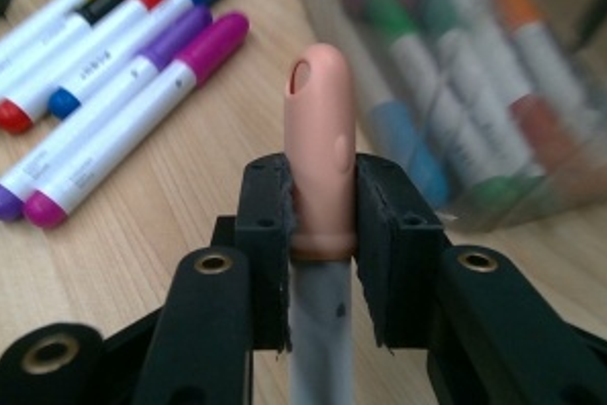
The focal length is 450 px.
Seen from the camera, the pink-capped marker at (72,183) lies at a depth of 0.17 meters.
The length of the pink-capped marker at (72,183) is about 0.13 meters.
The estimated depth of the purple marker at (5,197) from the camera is 0.16 meters.
